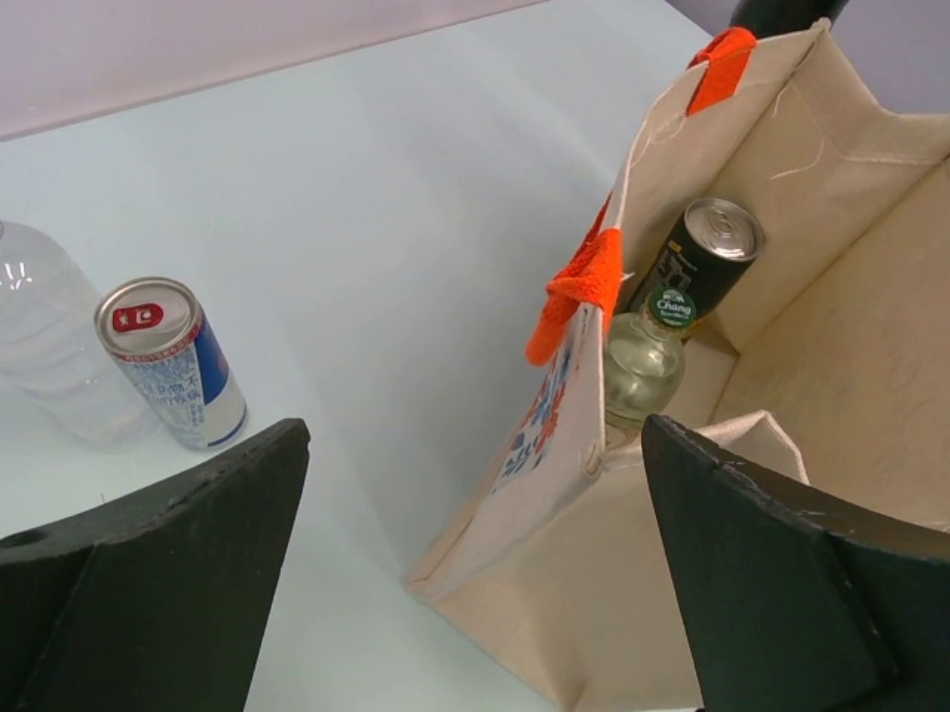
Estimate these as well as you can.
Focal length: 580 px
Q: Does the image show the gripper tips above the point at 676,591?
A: Yes
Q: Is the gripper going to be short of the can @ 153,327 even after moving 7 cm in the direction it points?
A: Yes
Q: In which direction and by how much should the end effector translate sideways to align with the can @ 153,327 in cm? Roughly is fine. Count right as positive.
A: -17
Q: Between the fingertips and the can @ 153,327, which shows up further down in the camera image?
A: The fingertips
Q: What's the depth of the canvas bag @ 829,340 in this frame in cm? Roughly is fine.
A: 37
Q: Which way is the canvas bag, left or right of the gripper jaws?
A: right
